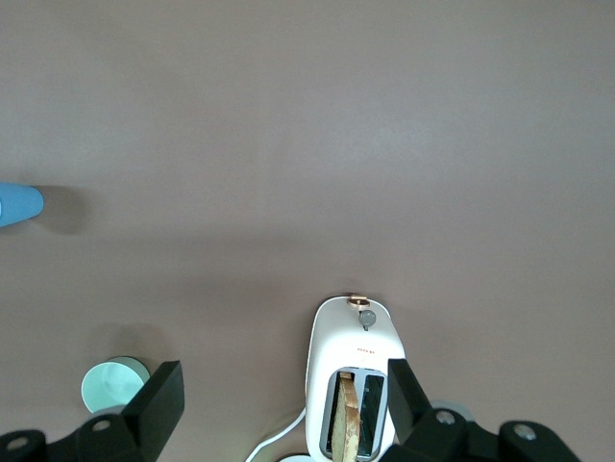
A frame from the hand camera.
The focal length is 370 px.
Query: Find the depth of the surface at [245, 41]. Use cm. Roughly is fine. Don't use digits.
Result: sixty-one centimetres
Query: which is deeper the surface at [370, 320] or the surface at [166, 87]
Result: the surface at [166, 87]
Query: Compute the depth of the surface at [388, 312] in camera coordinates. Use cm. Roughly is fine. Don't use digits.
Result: sixty-seven centimetres
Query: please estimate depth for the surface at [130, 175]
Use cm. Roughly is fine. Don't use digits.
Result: sixty-five centimetres
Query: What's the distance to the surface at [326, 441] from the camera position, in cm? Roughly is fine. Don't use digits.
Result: fifty-six centimetres
